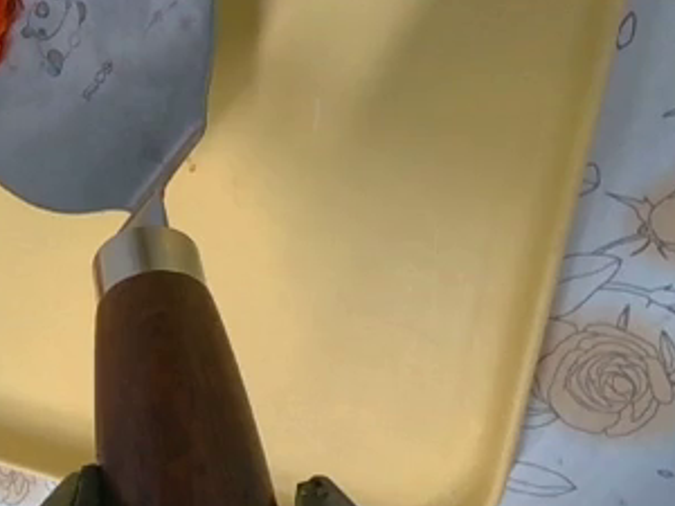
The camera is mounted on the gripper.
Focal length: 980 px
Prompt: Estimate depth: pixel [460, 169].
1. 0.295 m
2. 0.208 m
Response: 2.

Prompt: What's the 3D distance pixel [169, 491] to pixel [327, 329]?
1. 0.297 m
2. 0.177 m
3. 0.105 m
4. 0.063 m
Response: 3.

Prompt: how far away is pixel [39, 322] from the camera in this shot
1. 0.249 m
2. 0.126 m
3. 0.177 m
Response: 1.

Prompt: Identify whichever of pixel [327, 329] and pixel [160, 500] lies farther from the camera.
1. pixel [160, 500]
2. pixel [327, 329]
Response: 2.

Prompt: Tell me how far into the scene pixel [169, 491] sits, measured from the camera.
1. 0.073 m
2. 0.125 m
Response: 2.

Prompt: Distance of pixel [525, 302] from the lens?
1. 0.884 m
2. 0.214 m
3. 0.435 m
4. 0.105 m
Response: 2.

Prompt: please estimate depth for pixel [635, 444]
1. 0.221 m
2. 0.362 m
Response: 1.

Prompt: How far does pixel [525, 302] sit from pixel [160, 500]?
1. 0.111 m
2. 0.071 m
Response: 1.

